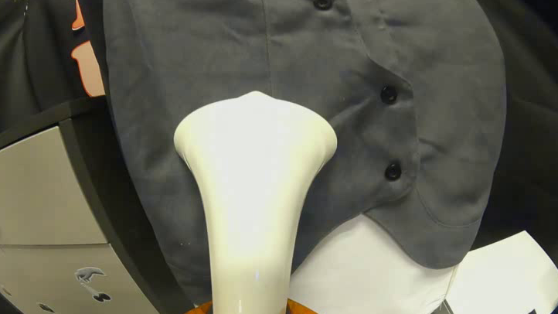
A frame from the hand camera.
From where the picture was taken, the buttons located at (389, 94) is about 8.3 inches away.
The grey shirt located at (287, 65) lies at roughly 7.9 inches from the camera.
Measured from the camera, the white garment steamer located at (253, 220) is 4.7 inches away.
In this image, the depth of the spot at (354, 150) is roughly 8.6 inches.
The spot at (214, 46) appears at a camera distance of 7.6 inches.
